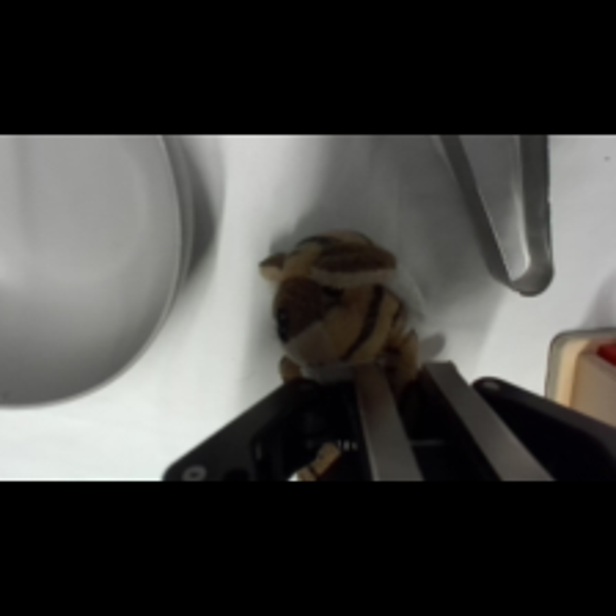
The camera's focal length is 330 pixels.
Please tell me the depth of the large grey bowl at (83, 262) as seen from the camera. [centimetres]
18.5
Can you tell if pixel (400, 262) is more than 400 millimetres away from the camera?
Nope.
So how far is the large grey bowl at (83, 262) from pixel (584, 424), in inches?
9.0
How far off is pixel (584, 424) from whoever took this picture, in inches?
3.5
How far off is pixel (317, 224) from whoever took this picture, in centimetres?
17.8
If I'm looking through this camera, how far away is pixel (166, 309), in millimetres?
137
